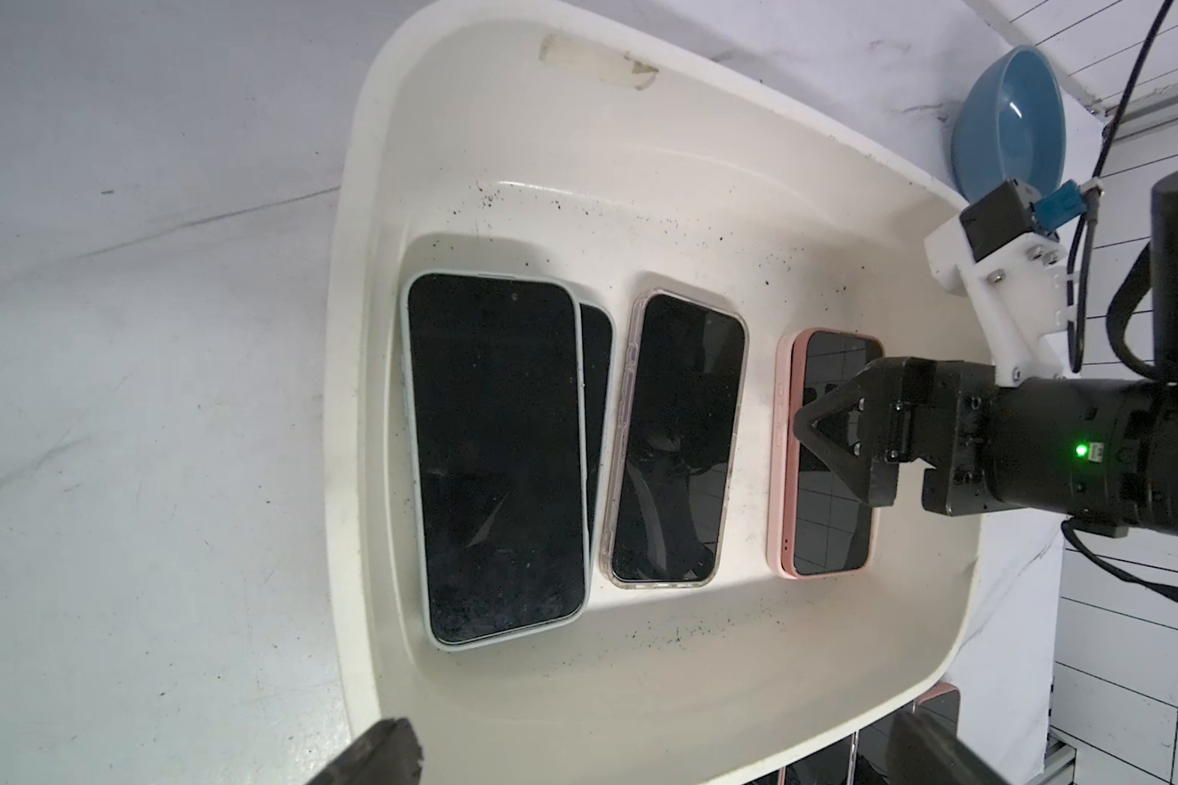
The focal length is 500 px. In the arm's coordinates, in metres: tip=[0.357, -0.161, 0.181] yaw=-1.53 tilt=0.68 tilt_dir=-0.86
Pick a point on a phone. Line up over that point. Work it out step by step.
Phone: at (490, 331)
Spot straight below the gripper: (453, 556)
Error right in the picture ≈ 0.017 m
Error up in the picture ≈ 0.089 m
Picture right, in the arm's axes = (cos(yaw), sin(yaw)) = (cos(-1.53), sin(-1.53)) = (0.041, -0.999)
Picture up, in the arm's axes = (-sin(yaw), cos(yaw)) = (0.999, 0.041)
Move = error right × picture right + error up × picture up = 0.017 × (0.041, -0.999) + 0.089 × (0.999, 0.041) = (0.090, -0.013) m
New position = tip + move = (0.357, -0.161) + (0.090, -0.013) = (0.447, -0.174) m
Distance to move = √(0.090² + (-0.013)²) = 0.091 m
Lined up before the move (within 0.02 m)? 0.091 ≥ 0.02, so no
